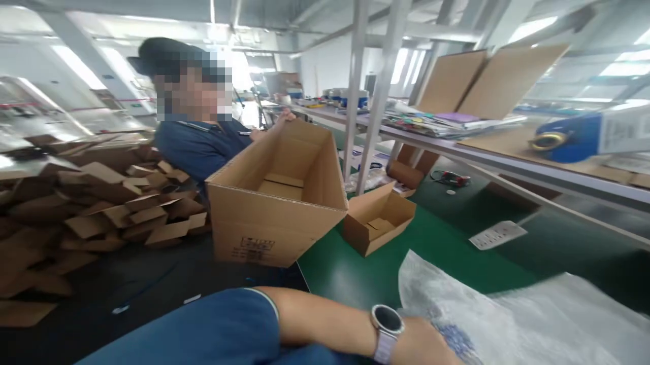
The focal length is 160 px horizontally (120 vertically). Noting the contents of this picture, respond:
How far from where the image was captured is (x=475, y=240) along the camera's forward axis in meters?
0.570

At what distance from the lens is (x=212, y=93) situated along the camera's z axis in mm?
1027

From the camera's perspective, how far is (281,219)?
31.2cm

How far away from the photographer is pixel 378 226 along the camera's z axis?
671mm

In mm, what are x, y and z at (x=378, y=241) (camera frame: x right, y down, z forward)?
(197, 263, 552)

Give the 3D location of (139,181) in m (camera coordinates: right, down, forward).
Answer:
(-2.125, -0.046, 1.836)

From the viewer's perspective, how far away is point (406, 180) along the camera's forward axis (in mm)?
838

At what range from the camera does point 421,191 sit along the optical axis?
94.3 cm

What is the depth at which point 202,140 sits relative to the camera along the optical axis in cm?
56.5

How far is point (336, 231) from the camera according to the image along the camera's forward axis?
652 millimetres

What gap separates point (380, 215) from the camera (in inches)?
27.60

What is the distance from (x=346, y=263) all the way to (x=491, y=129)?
74.0 centimetres

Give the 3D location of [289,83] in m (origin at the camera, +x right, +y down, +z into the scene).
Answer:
(-0.319, -1.301, 1.519)

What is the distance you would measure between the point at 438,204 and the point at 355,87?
812 mm
